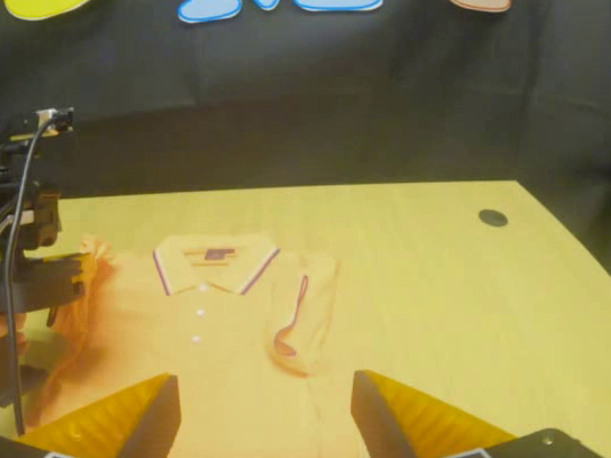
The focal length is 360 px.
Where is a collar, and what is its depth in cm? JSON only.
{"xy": [255, 249], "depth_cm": 49.3}
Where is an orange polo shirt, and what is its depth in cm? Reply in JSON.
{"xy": [209, 308], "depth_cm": 41.1}
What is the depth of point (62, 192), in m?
0.712
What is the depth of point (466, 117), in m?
0.587
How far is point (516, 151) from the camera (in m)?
0.610
